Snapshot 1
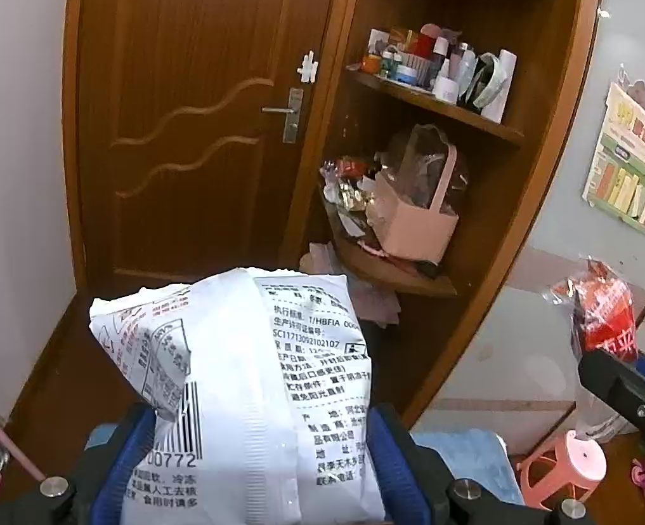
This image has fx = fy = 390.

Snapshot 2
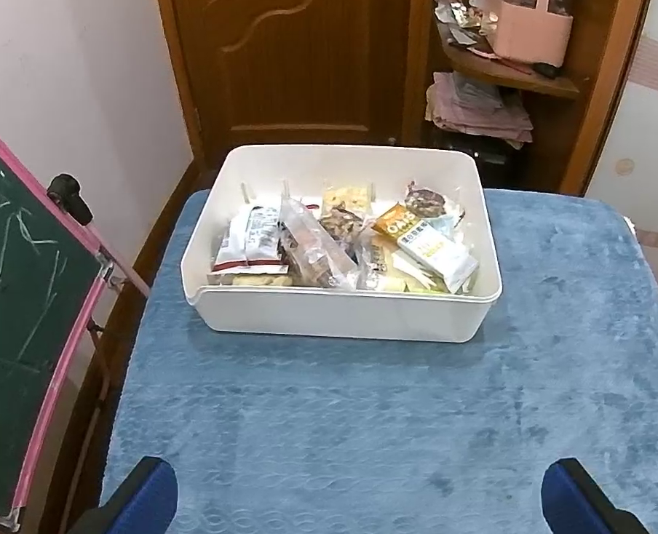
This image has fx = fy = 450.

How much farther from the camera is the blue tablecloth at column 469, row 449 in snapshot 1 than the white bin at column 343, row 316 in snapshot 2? 14.3 cm
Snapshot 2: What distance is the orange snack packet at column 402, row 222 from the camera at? ~49.7 cm
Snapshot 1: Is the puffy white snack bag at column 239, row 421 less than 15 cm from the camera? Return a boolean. True
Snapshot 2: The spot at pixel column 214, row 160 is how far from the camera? ~185.2 cm
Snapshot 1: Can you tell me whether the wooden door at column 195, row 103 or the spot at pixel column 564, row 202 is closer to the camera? The spot at pixel column 564, row 202
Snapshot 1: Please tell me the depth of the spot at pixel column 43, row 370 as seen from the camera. ~111.7 cm
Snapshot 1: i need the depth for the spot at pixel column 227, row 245 ~147.3 cm
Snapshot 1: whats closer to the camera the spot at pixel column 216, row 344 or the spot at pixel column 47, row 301 The spot at pixel column 216, row 344
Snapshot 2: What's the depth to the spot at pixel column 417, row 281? ~46.5 cm
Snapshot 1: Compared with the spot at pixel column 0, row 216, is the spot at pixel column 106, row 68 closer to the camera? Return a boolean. False
